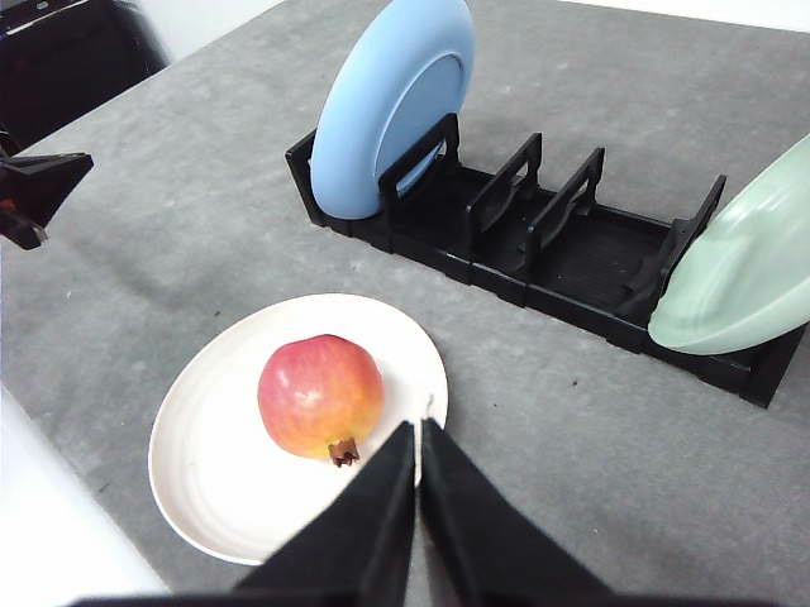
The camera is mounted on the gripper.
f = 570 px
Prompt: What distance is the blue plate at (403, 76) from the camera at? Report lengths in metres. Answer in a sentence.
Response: The camera sees the blue plate at (403, 76) at a depth of 0.397 m.

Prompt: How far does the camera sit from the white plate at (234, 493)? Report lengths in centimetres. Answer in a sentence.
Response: The white plate at (234, 493) sits 37.1 cm from the camera.

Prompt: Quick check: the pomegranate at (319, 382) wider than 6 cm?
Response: yes

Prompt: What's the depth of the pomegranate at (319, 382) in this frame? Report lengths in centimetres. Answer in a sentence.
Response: From the lens, the pomegranate at (319, 382) is about 34.4 cm away.

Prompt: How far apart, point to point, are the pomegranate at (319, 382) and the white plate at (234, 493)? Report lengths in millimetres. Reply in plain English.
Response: Straight-line distance, the pomegranate at (319, 382) to the white plate at (234, 493): 99 mm.

